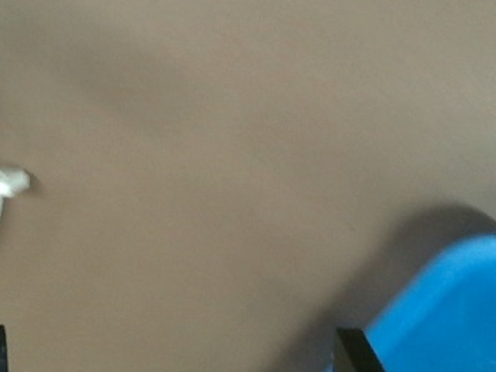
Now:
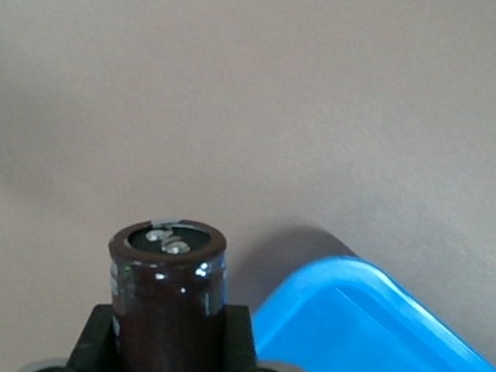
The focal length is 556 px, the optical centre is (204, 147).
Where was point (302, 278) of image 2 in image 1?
[453, 256]
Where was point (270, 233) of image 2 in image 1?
[417, 212]
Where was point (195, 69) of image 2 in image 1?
[333, 58]
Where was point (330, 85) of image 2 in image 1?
[475, 61]
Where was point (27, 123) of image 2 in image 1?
[179, 122]
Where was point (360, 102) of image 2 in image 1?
out of view
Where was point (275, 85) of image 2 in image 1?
[415, 66]
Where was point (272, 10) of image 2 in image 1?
out of view
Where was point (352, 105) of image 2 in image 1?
out of view
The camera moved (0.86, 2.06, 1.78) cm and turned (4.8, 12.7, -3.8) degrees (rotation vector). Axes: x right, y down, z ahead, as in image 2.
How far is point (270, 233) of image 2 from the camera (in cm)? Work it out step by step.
Match in image 1: (417, 212)
Lens distortion: small
Corrected for the turn = (417, 212) rotated by (-4.8, -12.7, 3.8) degrees = (281, 264)
Disparity in y = 264 - 233 = 31 px
Pixels from centre = 264 - 147 = 117 px
Depth = (focal length × move down - pixels from centre × move ahead) / disparity = (556 × 2.06 - 117 × 1.78) / 31 = (1145.36 - 208.26) / 31 = 937.1 / 31 = 30.2 cm
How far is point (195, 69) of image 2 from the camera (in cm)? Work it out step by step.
Match in image 1: (333, 58)
Lens distortion: small
Corrected for the turn = (333, 58) rotated by (-4.8, -12.7, 3.8) degrees = (211, 112)
Disparity in y = 112 - 69 = 43 px
Pixels from centre = 112 - 147 = -35 px
Depth = (focal length × move down - pixels from centre × move ahead) / disparity = (556 × 2.06 - (-35) × 1.78) / 43 = (1145.36 - (-62.3)) / 43 = 1207.66 / 43 = 28.1 cm
